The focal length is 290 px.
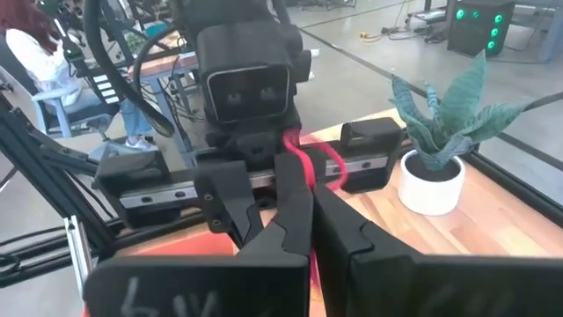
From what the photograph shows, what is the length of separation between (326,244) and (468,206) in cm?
52.2

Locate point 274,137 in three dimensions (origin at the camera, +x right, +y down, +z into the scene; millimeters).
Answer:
(-3, -12, 178)

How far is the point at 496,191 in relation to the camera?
50.5 centimetres

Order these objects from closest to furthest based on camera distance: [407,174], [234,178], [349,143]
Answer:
[234,178] → [349,143] → [407,174]

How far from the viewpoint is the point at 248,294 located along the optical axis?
0.034m

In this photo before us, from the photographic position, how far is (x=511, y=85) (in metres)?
2.549

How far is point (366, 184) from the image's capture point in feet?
0.673

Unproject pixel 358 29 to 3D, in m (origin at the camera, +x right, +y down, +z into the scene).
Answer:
(1.259, -2.044, 4.546)

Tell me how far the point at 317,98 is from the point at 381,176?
2.809 metres

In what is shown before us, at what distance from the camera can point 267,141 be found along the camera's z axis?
6.94 inches

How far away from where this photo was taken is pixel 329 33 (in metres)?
4.584

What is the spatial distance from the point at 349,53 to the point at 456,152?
3.717m

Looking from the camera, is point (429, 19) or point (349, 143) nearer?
point (349, 143)

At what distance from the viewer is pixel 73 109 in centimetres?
178.9

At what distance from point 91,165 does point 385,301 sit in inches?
20.00

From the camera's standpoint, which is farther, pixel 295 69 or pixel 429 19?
pixel 429 19

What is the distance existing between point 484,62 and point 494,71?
3.076 metres

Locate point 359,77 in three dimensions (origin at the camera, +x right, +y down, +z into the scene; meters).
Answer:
(0.877, -0.875, 3.141)

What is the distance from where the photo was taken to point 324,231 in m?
0.080

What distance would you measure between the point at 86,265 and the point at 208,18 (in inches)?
18.72

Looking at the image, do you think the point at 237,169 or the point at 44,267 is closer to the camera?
the point at 237,169

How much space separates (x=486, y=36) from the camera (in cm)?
291.1

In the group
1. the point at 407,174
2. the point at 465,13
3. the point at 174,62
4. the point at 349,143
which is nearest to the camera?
the point at 349,143
